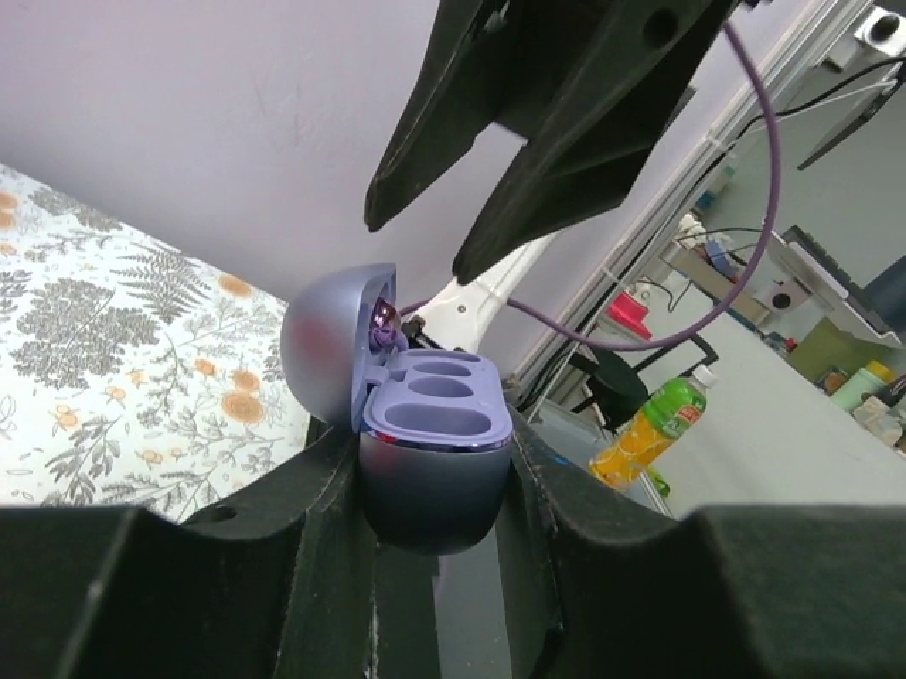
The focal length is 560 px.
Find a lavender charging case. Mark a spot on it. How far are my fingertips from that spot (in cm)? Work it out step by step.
Where the fingertips would meet: at (436, 411), depth ≈ 14.9 cm
Lavender charging case: at (426, 410), depth ≈ 10.0 cm
Ahead = object depth - fingertip depth = 10.0 - 14.9 = -4.9 cm
Right of the fingertips ≈ -0.1 cm
Down from the fingertips ≈ -0.6 cm
Straight-line distance = √(ahead² + right² + down²) = √((-4.9)² + (-0.1)² + (-0.6)²) = 4.9 cm
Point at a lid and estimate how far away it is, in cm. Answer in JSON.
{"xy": [702, 374], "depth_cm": 73.1}
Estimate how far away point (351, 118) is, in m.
0.65
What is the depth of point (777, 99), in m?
0.67
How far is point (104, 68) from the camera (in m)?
0.60
